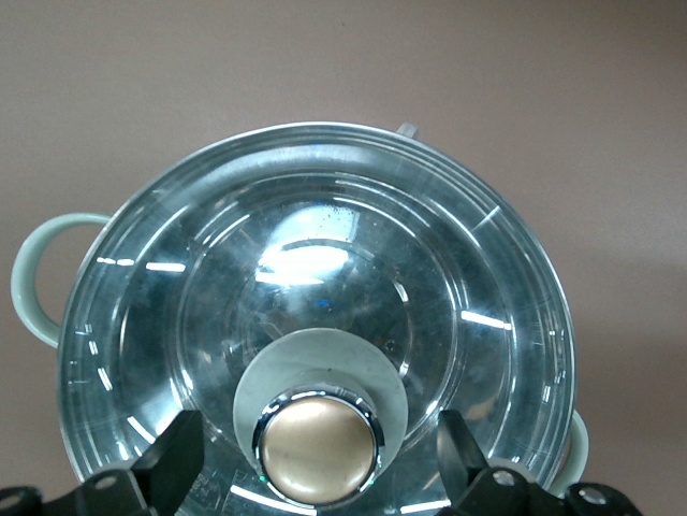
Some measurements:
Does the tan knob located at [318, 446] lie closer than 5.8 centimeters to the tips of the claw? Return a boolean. true
